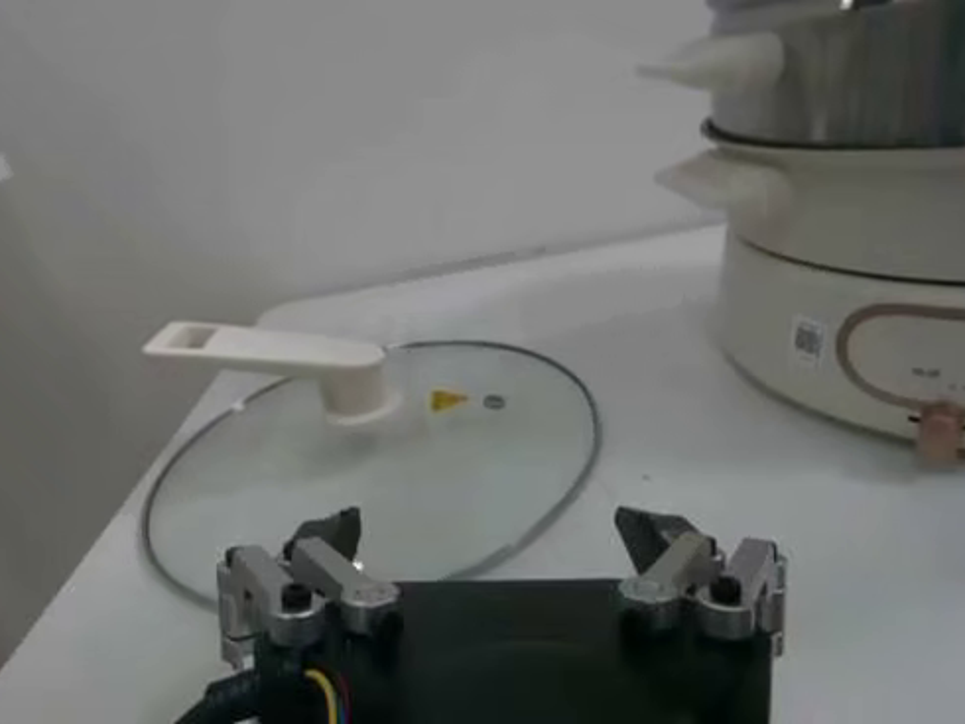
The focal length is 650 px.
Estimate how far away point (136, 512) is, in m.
0.395
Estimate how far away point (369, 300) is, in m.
0.674
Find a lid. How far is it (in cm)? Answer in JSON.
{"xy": [465, 469], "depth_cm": 37.1}
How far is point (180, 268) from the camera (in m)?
0.719
